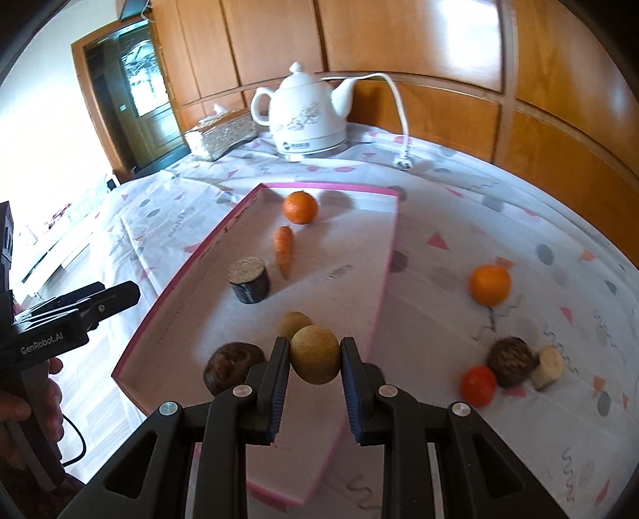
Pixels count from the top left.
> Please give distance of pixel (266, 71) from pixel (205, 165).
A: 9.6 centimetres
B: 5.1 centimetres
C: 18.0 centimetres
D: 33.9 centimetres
D
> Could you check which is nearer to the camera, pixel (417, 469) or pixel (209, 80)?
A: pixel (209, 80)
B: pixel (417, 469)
B
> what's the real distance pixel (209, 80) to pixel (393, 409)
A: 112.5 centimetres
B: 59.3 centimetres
A
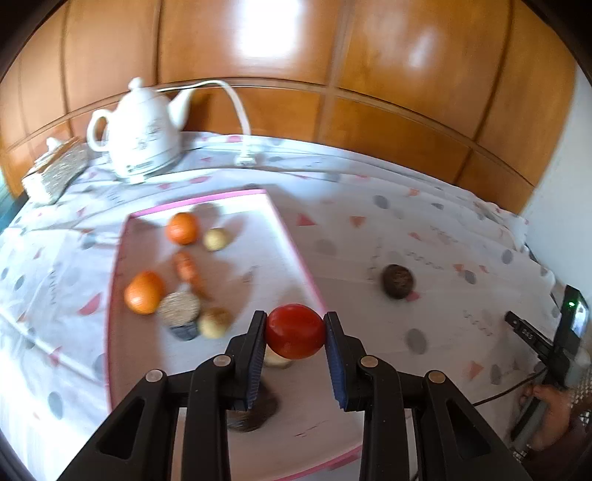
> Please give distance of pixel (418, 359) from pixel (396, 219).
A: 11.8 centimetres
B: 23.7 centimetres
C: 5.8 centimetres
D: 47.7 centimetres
B
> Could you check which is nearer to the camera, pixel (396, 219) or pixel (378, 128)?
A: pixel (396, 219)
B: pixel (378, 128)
A
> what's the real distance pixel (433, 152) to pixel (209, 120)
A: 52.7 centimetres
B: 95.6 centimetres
A
